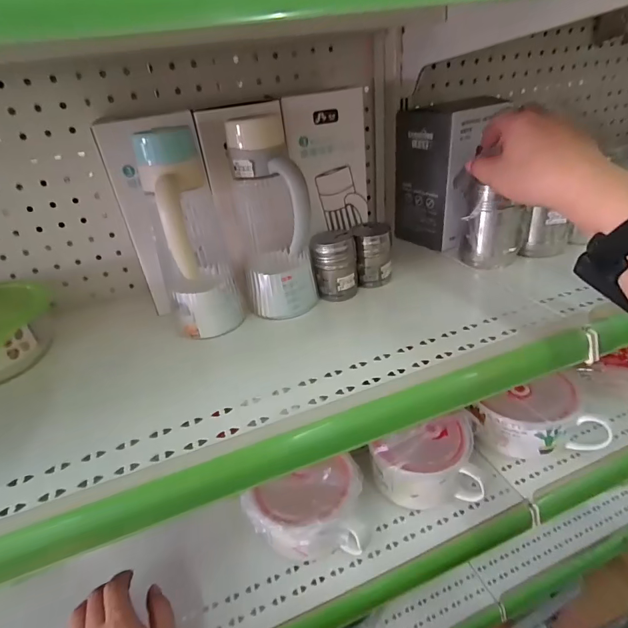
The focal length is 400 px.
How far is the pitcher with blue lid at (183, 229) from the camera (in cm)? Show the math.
Edge pixels: (157, 128), (217, 337)
Real size: about 21.6 cm
Size in the image = sqrt((217 - 157)^2 + (337 - 128)^2) = 217 px
Depth = focal length * real size / size in the image = 400 * 21.6 / 217 = 39.8 cm
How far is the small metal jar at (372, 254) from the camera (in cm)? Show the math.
Edge pixels: (370, 222), (378, 286)
Real size: about 7.9 cm
Size in the image = sqrt((378 - 370)^2 + (286 - 222)^2) = 64 px
Depth = focal length * real size / size in the image = 400 * 7.9 / 64 = 49.4 cm
